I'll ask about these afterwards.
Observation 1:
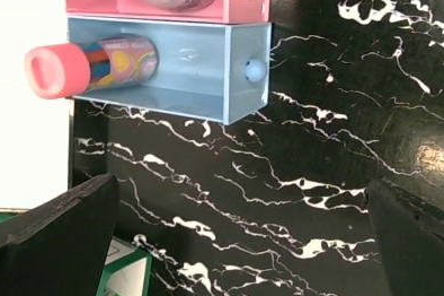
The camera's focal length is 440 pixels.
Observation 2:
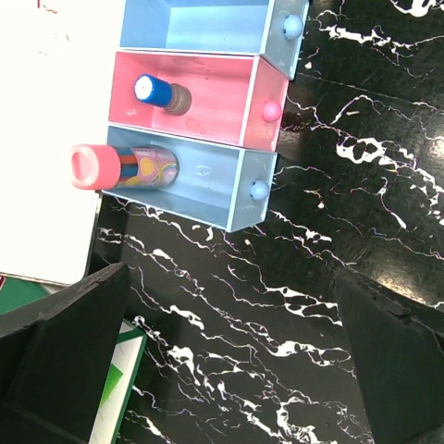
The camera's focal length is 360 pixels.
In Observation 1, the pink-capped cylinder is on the left.
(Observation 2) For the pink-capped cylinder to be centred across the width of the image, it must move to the right.
